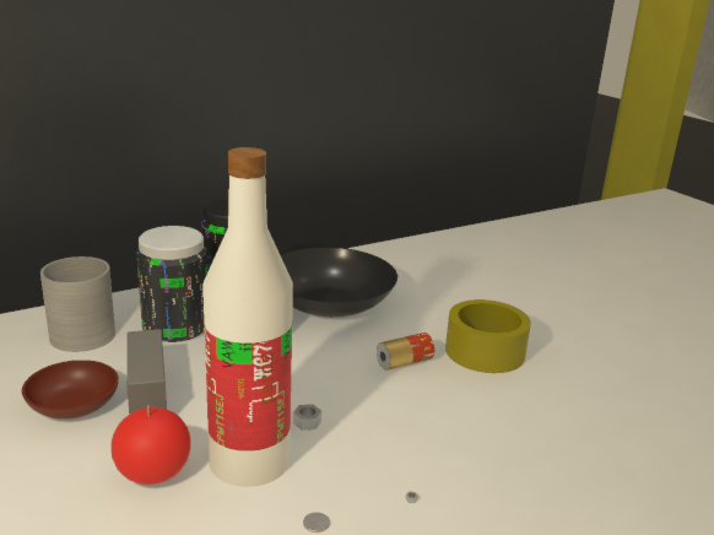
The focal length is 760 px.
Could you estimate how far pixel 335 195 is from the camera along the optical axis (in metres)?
1.450

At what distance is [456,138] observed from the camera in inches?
61.26

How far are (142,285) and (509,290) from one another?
20.38 inches

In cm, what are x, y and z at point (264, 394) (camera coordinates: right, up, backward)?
(-8.0, -10.9, -65.5)

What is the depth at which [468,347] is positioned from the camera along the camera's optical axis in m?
0.890

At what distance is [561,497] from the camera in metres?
0.700

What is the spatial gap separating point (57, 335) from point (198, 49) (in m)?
0.541

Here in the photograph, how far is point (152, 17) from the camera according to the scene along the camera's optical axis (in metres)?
1.150

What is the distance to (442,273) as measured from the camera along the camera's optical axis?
1149mm

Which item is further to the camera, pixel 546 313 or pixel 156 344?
pixel 546 313

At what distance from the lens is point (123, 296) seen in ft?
3.359

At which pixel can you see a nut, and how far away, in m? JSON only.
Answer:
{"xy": [307, 417], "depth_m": 0.769}

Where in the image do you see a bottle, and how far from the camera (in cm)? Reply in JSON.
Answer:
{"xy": [248, 336], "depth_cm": 62.7}

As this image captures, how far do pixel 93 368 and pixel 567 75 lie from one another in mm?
1231

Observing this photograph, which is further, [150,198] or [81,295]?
[150,198]

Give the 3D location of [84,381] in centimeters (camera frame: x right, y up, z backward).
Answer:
(-29.4, -12.2, -81.7)

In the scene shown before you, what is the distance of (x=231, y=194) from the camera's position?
608 mm

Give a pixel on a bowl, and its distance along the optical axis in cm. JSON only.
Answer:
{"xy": [337, 280], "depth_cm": 108.4}

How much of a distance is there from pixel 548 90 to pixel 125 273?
37.83 inches

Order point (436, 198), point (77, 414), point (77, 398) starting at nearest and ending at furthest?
1. point (77, 414)
2. point (77, 398)
3. point (436, 198)
